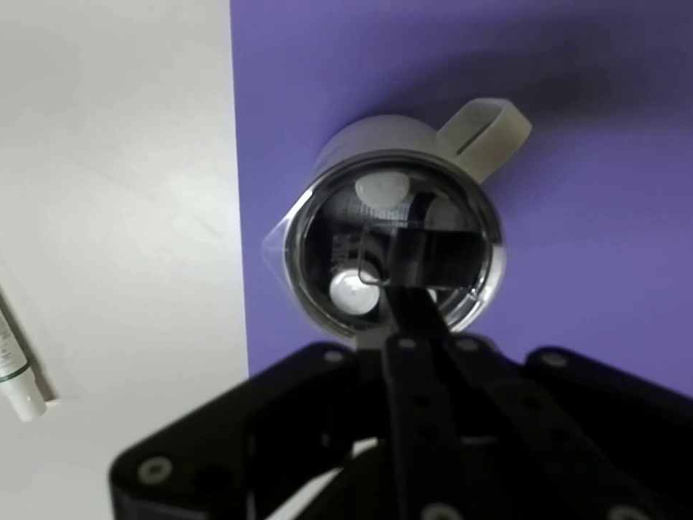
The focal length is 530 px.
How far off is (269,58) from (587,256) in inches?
8.02

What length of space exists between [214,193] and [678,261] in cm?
26.1

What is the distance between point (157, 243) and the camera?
31.6 centimetres

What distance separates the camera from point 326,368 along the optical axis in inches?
4.51

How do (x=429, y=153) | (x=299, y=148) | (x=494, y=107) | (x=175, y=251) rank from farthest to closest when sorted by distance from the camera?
(x=175, y=251) → (x=299, y=148) → (x=494, y=107) → (x=429, y=153)

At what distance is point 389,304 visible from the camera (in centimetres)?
15.5

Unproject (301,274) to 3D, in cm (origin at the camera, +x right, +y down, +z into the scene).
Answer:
(-1.8, 0.6, 20.9)

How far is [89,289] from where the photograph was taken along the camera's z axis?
0.331m

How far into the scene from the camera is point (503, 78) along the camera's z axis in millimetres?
271

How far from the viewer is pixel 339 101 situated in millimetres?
278

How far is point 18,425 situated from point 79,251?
160mm

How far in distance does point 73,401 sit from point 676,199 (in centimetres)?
39.9

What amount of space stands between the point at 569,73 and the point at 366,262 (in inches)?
5.82

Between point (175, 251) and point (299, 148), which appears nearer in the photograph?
point (299, 148)

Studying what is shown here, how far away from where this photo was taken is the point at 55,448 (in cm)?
38.6

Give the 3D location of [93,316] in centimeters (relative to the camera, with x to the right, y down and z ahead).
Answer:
(-16.7, 3.7, 33.9)

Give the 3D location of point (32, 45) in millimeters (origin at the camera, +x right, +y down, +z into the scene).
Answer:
(-168, -115, 274)

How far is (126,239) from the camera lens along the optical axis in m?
0.316

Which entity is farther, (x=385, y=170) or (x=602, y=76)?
(x=602, y=76)

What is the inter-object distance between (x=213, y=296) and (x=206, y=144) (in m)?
0.095

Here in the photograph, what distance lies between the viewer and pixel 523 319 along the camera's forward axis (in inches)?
12.69

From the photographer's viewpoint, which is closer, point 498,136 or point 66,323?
point 498,136

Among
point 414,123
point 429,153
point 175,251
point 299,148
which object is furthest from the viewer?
point 175,251
